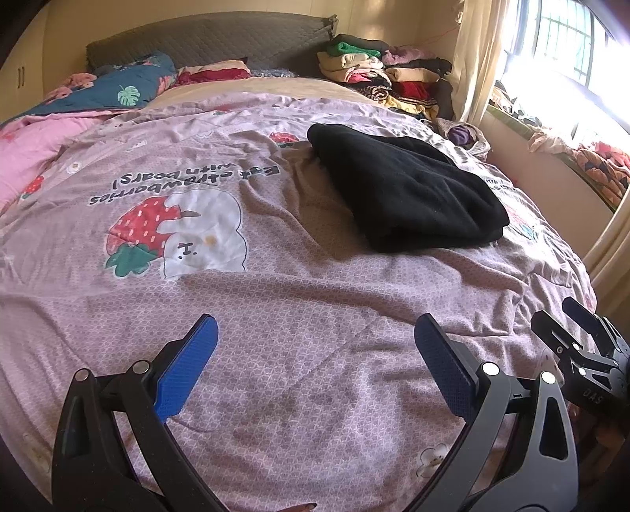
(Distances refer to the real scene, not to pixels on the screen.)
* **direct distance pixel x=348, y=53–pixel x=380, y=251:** 1.728 m
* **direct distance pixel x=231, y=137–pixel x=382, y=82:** 1.508 m
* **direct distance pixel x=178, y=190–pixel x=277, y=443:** 0.274 m
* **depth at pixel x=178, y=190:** 0.252 m
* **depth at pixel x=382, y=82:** 1.344 m
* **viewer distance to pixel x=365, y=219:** 0.212 m
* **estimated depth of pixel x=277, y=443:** 0.101 m
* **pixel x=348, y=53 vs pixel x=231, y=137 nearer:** pixel x=231, y=137
